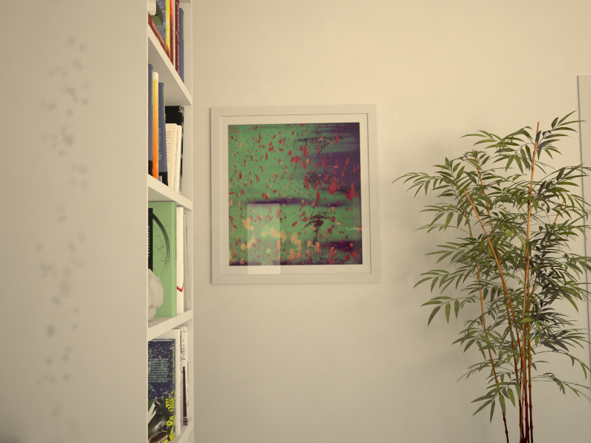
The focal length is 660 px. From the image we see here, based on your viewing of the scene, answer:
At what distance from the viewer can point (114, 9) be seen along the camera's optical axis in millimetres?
1525

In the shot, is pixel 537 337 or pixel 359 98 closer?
pixel 537 337

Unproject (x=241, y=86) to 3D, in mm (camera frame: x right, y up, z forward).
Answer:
(-272, 675, 3289)

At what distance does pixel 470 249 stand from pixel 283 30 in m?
1.41

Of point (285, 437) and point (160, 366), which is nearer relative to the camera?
point (160, 366)

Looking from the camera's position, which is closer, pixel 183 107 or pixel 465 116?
pixel 183 107

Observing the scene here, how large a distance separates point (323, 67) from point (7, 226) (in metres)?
2.12

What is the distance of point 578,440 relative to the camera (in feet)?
10.5

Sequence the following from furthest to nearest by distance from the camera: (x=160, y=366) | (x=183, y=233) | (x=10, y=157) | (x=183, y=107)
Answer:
(x=183, y=107)
(x=183, y=233)
(x=160, y=366)
(x=10, y=157)

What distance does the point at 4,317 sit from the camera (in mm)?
1476

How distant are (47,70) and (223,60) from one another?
72.9 inches

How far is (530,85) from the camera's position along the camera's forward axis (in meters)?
3.30

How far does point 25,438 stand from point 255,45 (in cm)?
233

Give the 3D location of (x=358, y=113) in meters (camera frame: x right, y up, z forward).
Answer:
(0.31, 0.53, 3.27)

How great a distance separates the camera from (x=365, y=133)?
129 inches

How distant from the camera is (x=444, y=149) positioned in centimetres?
327

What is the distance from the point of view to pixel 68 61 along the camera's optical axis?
1.52 metres

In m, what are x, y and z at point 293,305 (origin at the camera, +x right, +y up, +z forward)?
(-0.01, -0.41, 3.22)

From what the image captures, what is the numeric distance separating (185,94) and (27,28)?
0.63m

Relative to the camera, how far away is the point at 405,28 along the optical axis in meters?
3.31

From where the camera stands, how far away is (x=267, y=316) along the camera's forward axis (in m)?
3.21

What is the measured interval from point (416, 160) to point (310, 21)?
0.88 m

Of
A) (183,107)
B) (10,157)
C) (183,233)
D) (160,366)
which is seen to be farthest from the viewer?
(183,107)
